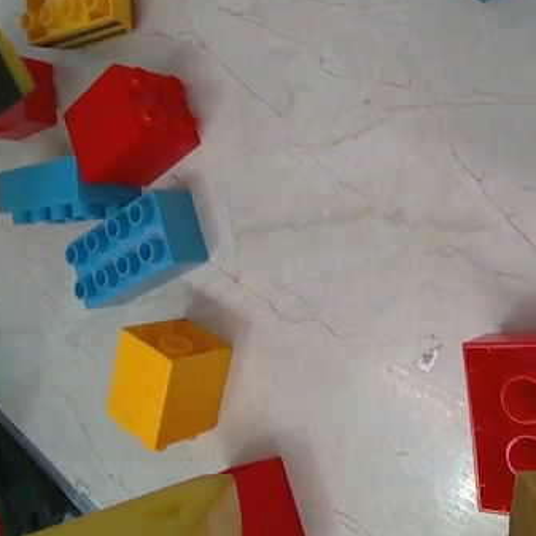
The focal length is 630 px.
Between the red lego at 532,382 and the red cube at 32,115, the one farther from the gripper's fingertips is the red cube.
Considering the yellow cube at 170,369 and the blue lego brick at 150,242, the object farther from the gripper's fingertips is the blue lego brick.
